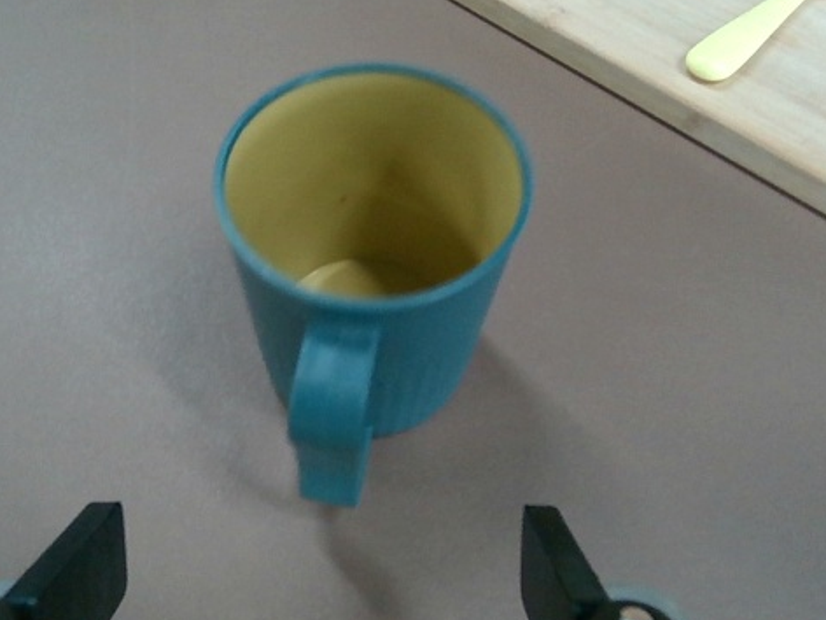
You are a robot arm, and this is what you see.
1. Is the cup at <373, 183> further left than the gripper is?
[A] No [B] Yes
[A]
2. Along the gripper's pointing direction, would the cup at <373, 183> lie beyond a 4.1 cm advance?
[A] Yes [B] No
[A]
3. Operator here: in the gripper camera, should I jog up or down to aim at the cup at <373, 183>?
[A] up [B] down
[A]
4. Move the end effector until it points at the handle at <331, 429> — how far in each direction, sideways and vertical?
[A] right 0.2 cm / down 3.0 cm [B] right 0.2 cm / up 3.0 cm
[B]
